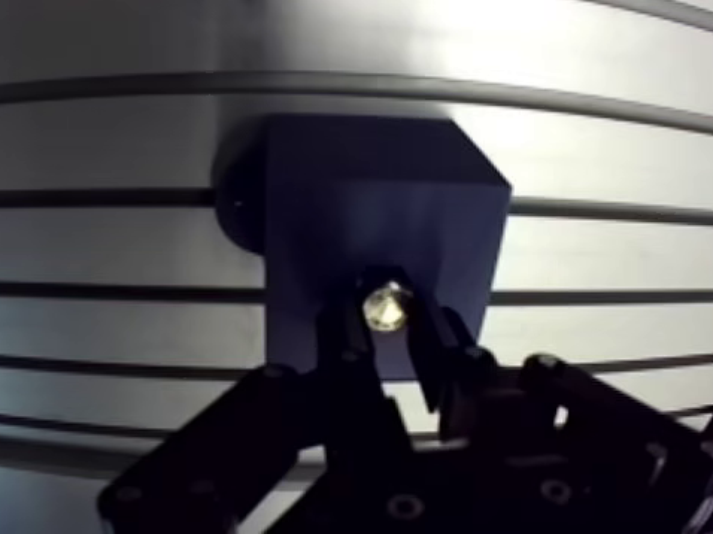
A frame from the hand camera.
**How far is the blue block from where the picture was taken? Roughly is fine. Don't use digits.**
Seventeen centimetres.

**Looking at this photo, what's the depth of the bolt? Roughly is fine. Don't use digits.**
Seventeen centimetres.

